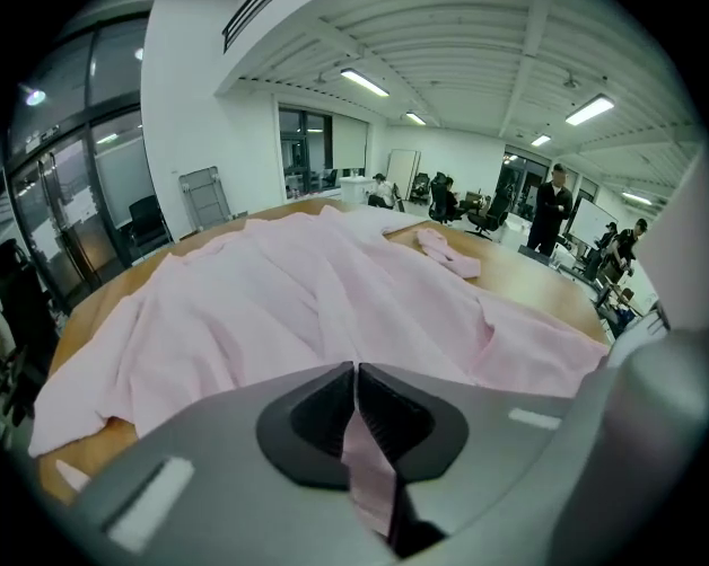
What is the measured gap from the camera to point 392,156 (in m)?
5.243

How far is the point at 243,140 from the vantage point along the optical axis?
214.9 cm

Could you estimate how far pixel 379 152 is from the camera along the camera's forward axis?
5198 millimetres

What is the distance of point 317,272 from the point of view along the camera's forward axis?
231 millimetres

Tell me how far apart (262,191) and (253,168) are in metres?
0.485

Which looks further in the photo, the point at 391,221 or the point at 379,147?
the point at 379,147

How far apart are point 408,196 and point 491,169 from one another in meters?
2.957

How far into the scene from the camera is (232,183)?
2386 mm

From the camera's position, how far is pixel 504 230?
2707 millimetres

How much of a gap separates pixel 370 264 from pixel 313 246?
0.109 m

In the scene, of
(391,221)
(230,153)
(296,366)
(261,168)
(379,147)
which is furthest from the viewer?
(379,147)

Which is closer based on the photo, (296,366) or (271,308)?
(296,366)

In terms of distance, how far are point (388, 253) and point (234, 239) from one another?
0.333m

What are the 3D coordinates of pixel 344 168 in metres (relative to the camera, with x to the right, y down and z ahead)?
(-0.292, -3.574, 4.699)

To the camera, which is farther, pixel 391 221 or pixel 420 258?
pixel 391 221

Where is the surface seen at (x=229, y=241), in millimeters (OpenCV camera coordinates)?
(-274, -90, 319)

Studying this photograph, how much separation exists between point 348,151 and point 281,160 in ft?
8.356

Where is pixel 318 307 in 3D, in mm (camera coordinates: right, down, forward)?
(-38, 26, 178)

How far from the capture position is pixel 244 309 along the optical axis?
0.555 feet

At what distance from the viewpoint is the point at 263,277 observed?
221mm

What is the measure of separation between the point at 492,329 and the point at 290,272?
0.258 m

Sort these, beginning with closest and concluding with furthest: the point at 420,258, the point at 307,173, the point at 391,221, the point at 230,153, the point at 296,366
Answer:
the point at 296,366 → the point at 420,258 → the point at 391,221 → the point at 230,153 → the point at 307,173

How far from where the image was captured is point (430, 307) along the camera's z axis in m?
0.181
